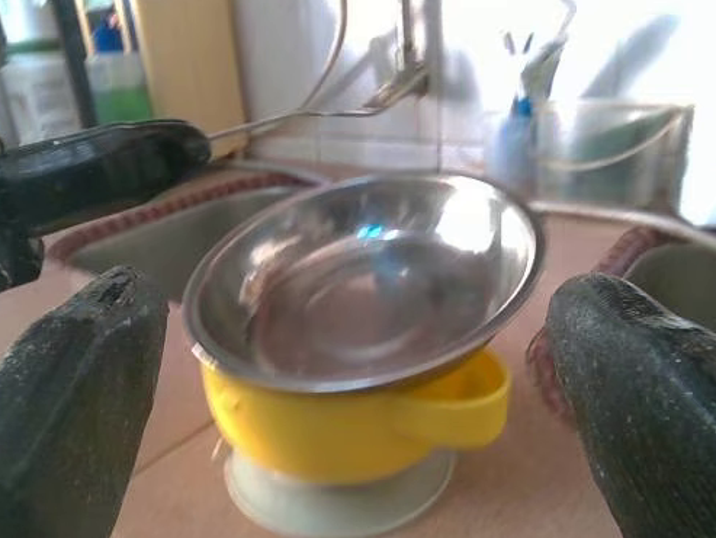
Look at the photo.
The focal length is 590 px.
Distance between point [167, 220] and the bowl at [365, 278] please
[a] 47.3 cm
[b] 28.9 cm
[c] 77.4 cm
[a] 47.3 cm
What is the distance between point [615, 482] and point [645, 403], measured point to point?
1.4 cm
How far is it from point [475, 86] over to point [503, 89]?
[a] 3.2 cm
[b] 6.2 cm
[a] 3.2 cm
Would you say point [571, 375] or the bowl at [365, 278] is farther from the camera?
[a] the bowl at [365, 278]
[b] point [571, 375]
[a] the bowl at [365, 278]
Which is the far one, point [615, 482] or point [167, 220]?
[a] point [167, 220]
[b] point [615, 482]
[a] point [167, 220]
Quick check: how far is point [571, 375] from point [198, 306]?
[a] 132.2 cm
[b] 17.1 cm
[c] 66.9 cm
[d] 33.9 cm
[b] 17.1 cm
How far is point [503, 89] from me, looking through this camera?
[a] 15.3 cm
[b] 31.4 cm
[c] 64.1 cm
[c] 64.1 cm
